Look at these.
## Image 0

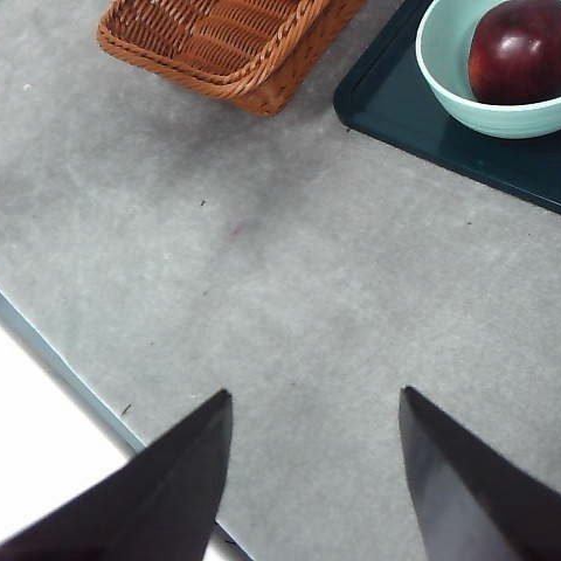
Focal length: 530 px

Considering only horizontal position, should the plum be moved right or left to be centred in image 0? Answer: left
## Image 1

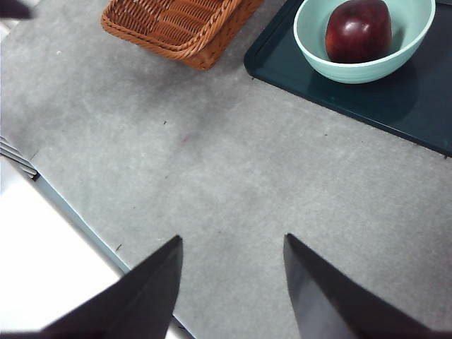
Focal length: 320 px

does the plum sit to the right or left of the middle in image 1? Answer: right
